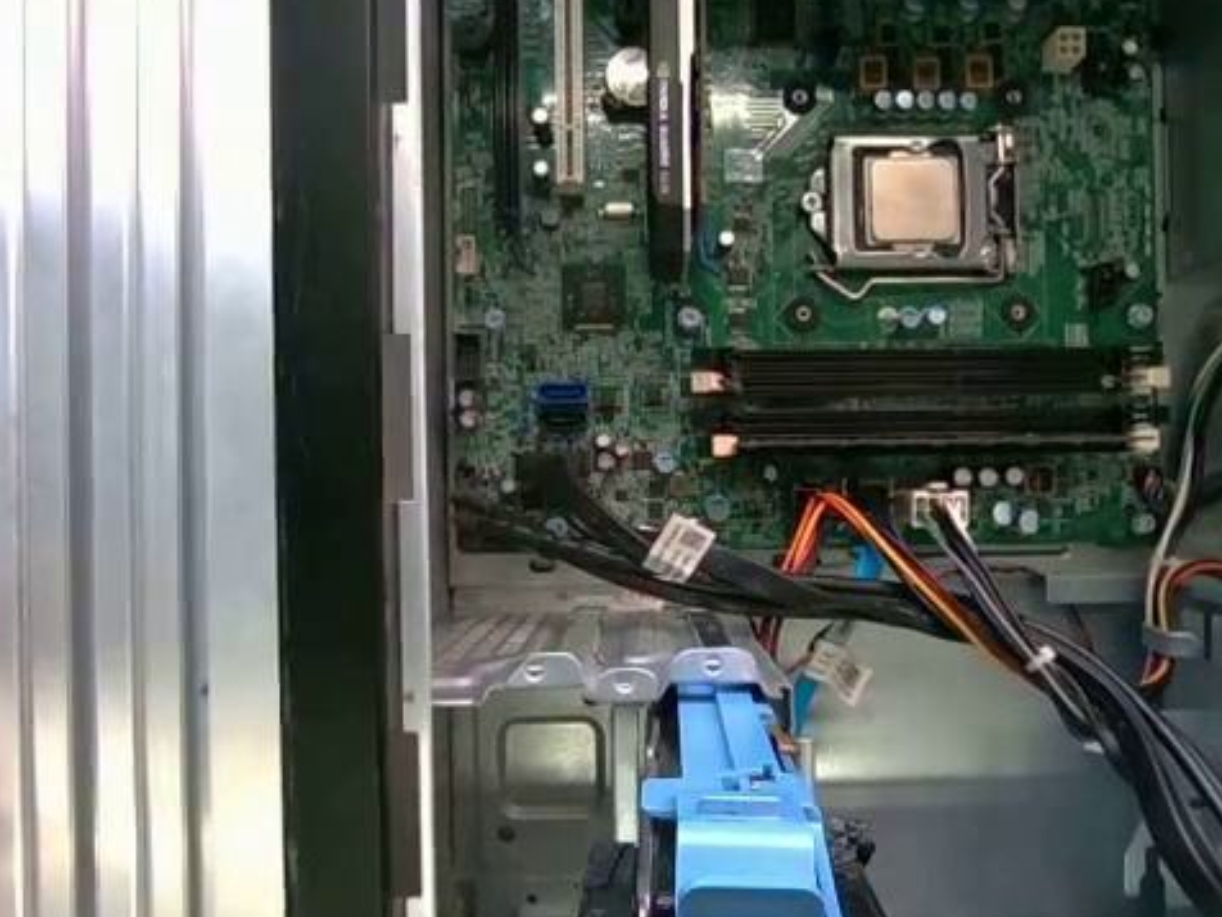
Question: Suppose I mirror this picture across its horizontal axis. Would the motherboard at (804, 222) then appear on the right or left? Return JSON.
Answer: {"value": "right"}

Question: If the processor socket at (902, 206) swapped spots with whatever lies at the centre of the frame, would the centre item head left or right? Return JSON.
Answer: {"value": "right"}

